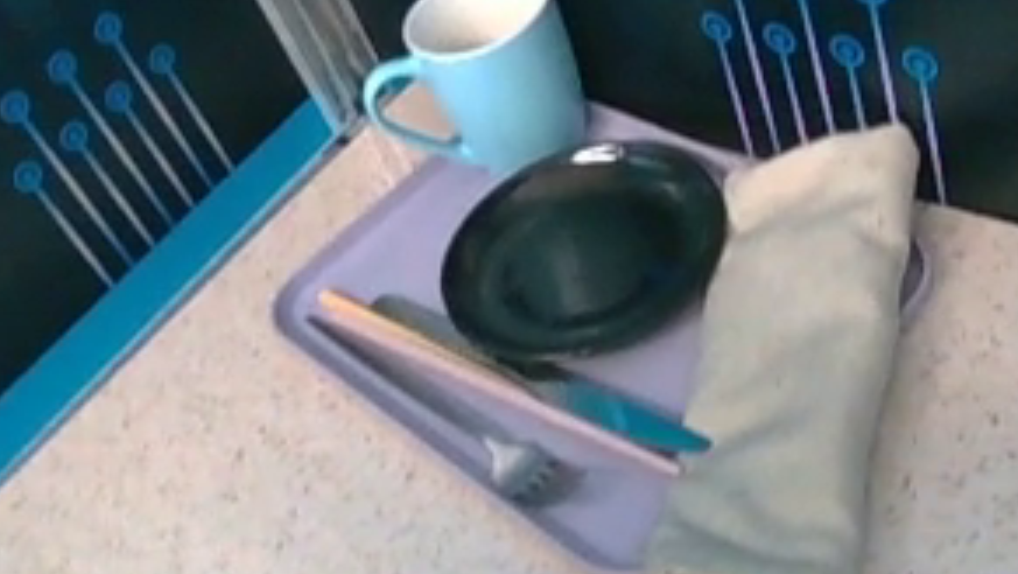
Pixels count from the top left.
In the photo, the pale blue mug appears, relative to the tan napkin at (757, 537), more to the left.
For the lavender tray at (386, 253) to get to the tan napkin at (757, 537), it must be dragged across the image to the right.
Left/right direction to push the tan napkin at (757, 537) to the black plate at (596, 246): left.
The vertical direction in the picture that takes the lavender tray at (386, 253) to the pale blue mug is up.
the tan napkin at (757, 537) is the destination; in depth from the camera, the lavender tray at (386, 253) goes closer
